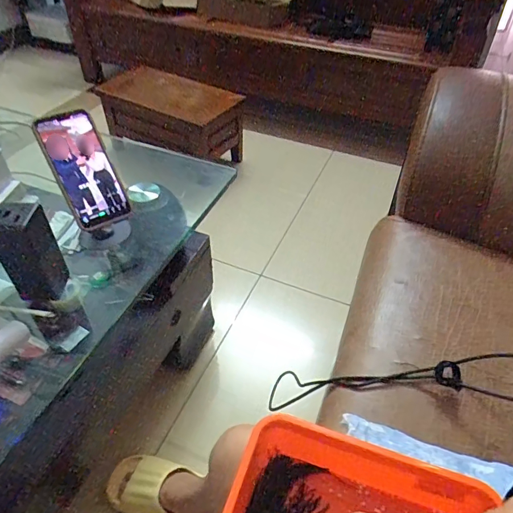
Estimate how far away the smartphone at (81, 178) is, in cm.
59.4
